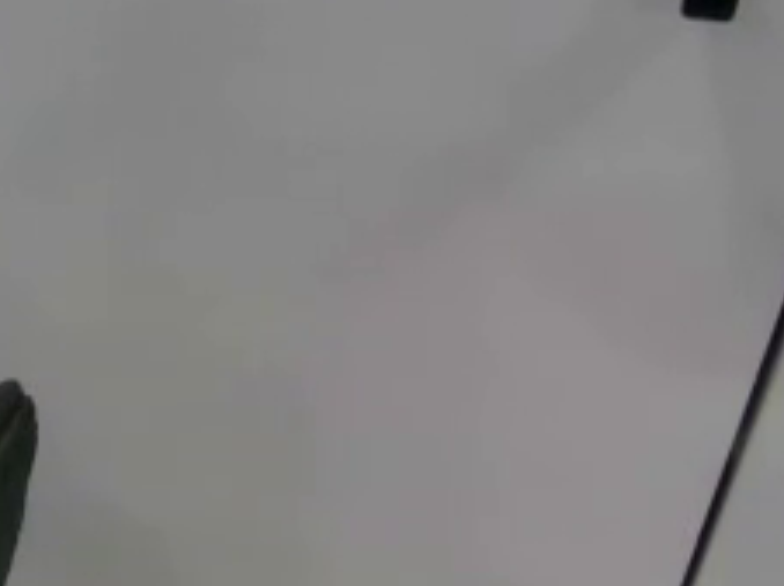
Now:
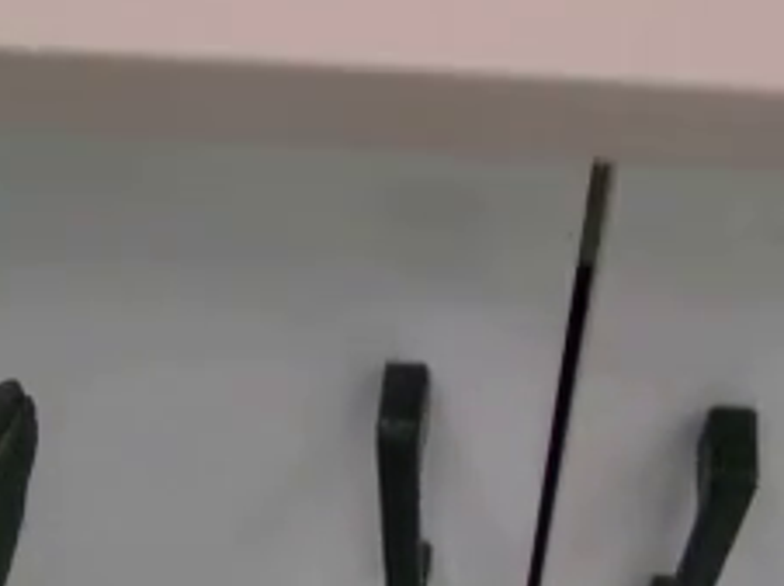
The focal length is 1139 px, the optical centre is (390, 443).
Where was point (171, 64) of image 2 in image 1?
out of view
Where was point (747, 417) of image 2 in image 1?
out of view
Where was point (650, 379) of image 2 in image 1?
out of view
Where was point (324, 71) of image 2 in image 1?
out of view
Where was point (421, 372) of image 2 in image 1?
out of view
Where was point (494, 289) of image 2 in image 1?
out of view
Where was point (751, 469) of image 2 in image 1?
out of view
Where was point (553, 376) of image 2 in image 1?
out of view
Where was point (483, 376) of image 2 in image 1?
out of view
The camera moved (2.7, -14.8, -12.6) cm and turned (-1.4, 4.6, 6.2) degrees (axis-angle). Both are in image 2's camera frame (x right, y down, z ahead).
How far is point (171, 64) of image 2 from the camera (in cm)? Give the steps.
Same point in image 1: out of view, so can't triangulate
Estimated depth: about 20.8 cm
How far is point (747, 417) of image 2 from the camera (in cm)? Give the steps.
Same point in image 1: out of view, so can't triangulate
Estimated depth: about 28.7 cm
